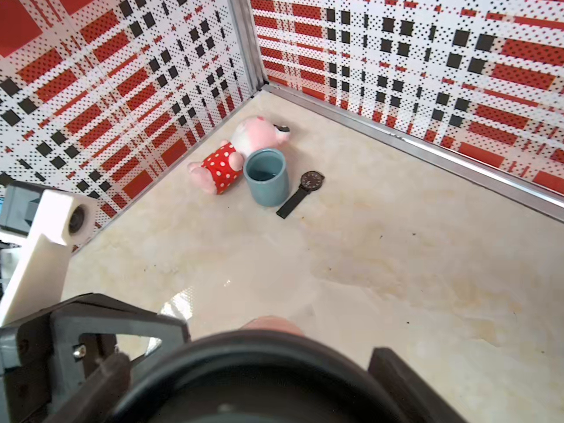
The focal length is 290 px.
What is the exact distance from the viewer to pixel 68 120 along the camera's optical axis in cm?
49.5

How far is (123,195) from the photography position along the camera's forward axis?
64.9cm

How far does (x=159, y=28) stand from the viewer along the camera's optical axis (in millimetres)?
548

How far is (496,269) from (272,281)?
313mm

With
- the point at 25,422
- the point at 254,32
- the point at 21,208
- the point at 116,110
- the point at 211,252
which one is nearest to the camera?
the point at 25,422

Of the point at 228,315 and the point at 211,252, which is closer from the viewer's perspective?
the point at 228,315

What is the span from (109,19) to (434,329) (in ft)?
2.231

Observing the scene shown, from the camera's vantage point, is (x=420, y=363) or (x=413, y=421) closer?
(x=413, y=421)

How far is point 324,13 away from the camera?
0.557m

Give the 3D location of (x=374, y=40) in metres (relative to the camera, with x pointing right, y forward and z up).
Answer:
(0.158, 0.537, 0.280)

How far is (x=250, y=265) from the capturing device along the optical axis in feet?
1.626

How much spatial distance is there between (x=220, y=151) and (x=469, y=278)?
43.9cm

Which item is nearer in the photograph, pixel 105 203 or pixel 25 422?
pixel 25 422

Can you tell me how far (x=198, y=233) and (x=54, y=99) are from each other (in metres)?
0.333

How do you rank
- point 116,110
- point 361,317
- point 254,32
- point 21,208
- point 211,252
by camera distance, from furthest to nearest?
point 254,32, point 116,110, point 211,252, point 361,317, point 21,208

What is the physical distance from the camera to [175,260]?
1.703ft

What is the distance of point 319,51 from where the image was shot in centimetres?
62.8

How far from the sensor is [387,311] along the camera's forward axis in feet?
1.412

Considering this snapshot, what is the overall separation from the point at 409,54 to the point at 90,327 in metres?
0.570

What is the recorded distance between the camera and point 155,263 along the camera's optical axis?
1.712 feet

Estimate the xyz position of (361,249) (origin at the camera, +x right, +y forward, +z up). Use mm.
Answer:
(123, 485, -57)

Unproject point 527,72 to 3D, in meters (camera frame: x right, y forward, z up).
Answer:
(0.324, 0.434, 0.174)

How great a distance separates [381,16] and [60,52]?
1.742 ft
